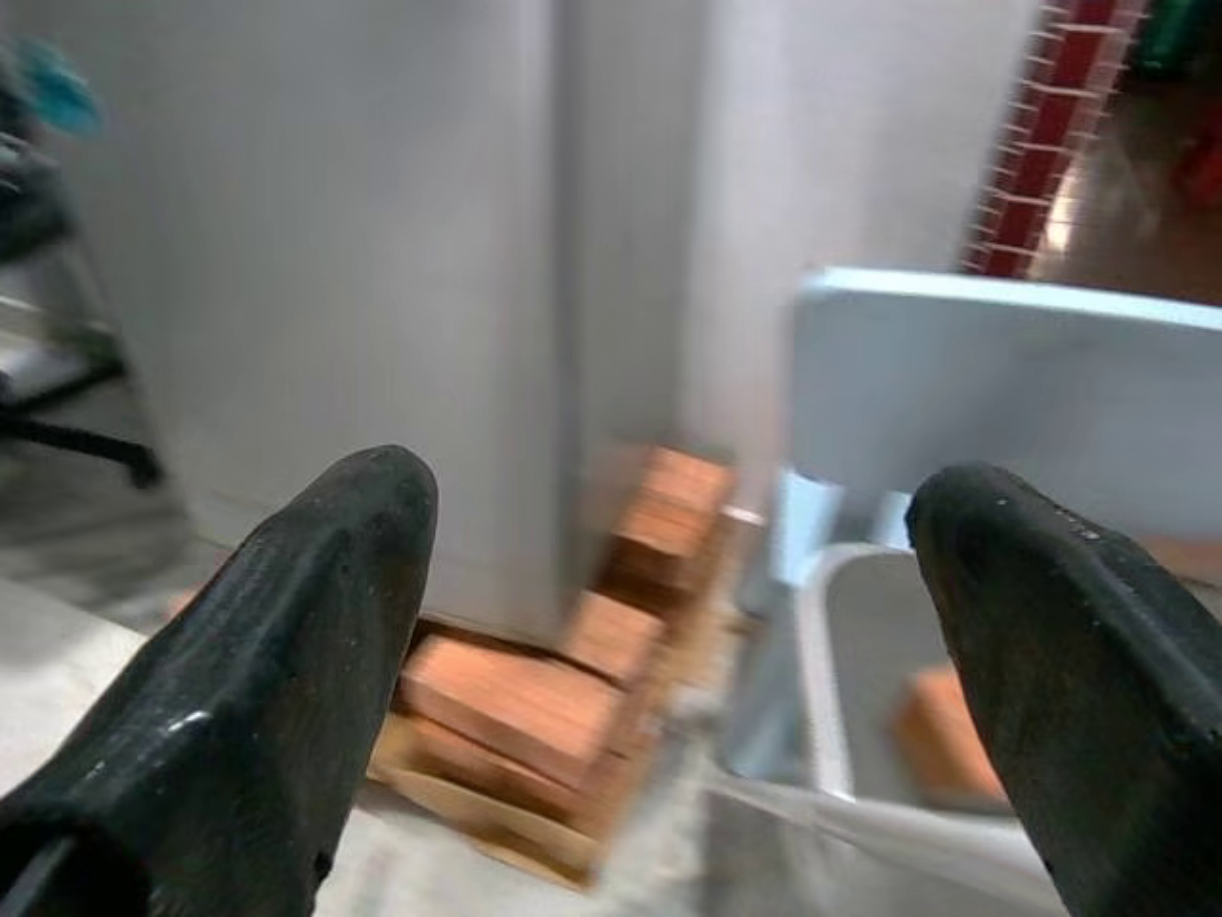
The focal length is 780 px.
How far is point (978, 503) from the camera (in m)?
0.085
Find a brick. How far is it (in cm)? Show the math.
Pixel: (548, 715)
Opposite edges: (417, 651), (606, 743)
Span in the image = sqrt((606 - 417)^2 + (743 - 651)^2) = 210 px
Actual span: about 21.0 cm
Depth = focal length * actual span / span in the image = 780 * 21.0 / 210 = 78.0 cm
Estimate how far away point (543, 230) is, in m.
0.516
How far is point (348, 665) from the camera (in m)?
0.072
